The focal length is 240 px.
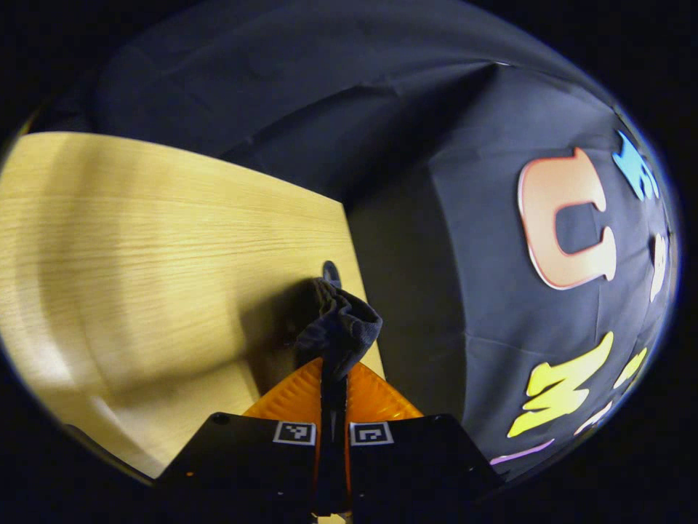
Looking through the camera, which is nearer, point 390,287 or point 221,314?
point 221,314

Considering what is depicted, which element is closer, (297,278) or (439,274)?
(297,278)

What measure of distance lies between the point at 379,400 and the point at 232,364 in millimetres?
132

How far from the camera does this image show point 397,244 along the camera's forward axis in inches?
16.77

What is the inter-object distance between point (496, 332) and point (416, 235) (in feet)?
0.823

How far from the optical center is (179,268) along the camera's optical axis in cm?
13.8

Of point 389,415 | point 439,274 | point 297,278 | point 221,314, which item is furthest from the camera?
point 439,274

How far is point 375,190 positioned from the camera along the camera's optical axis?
43.9 centimetres

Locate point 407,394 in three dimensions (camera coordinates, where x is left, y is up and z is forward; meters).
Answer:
(-0.143, -0.355, 0.458)

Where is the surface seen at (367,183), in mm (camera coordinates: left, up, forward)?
(-39, 182, 451)

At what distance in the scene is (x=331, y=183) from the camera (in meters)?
0.490

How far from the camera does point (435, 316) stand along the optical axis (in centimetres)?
39.3

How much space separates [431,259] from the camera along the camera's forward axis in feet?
1.275

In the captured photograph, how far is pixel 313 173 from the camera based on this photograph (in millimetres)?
491

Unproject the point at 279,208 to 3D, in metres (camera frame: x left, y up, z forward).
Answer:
(0.087, 0.076, 0.275)

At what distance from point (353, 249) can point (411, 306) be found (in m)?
0.177

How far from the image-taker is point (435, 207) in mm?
368

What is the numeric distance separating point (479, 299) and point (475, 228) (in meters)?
0.136

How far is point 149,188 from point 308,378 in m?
0.186

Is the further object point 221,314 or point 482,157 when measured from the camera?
point 482,157

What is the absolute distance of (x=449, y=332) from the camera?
0.377 metres

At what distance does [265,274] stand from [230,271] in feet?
0.150

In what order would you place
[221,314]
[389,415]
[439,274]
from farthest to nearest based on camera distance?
[439,274], [221,314], [389,415]
